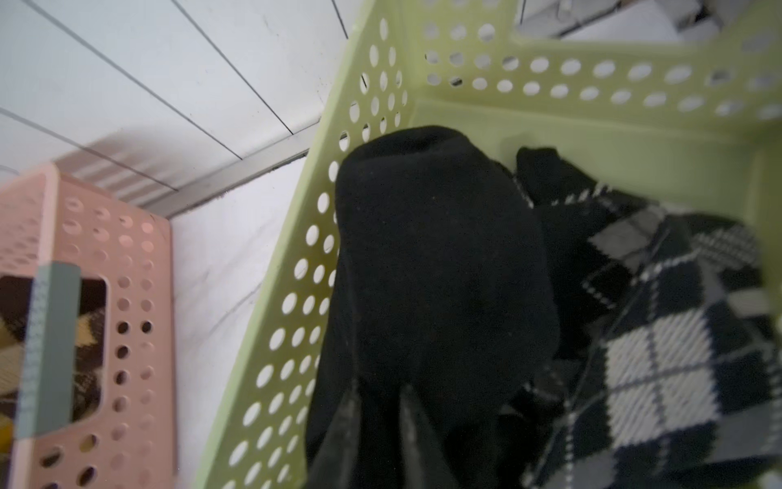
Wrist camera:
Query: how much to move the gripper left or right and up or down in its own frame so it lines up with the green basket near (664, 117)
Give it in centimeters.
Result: right by 15.0 centimeters, then up by 7.9 centimeters
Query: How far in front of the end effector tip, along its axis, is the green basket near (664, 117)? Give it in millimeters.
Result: 97 millimeters
